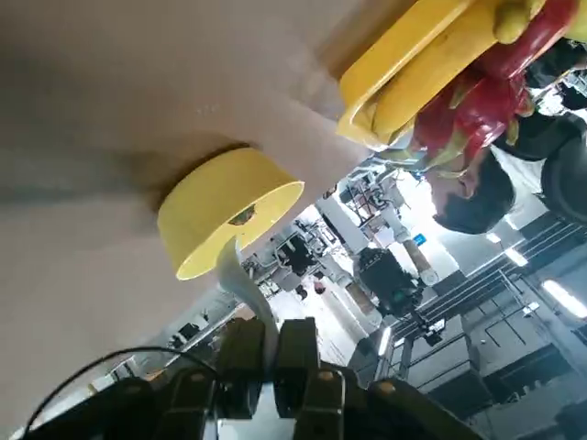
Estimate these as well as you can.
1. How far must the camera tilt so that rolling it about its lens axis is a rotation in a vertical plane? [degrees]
9°
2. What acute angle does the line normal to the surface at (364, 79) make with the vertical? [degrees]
56°
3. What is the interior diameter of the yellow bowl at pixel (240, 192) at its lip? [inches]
4.3 inches
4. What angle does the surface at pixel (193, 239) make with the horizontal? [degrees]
79°
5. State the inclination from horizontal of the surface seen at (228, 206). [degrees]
75°
